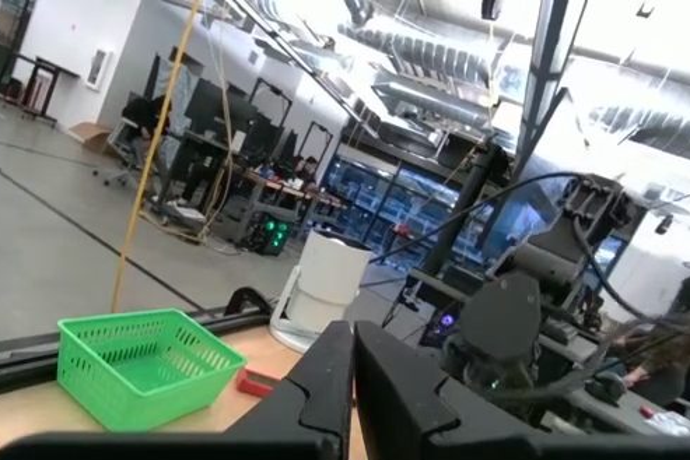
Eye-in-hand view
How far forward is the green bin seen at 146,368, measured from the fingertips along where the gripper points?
304 mm
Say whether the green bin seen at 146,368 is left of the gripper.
yes
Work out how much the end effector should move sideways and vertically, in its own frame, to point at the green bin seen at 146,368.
178 mm to the left; 215 mm down
